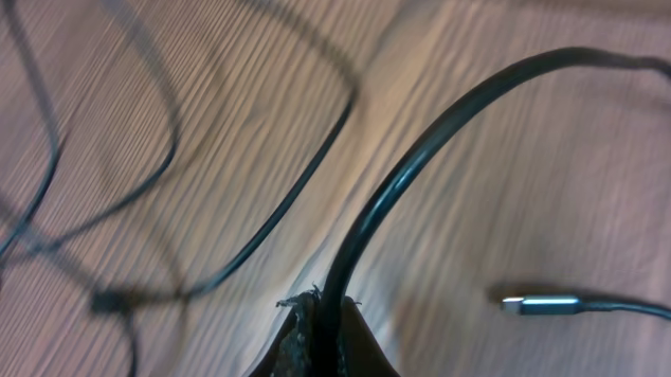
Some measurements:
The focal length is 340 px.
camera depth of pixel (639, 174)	16.3cm
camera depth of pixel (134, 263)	20.9cm
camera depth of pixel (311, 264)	18.5cm
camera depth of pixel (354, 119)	20.7cm
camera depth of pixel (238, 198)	20.7cm
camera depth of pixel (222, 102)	23.3cm
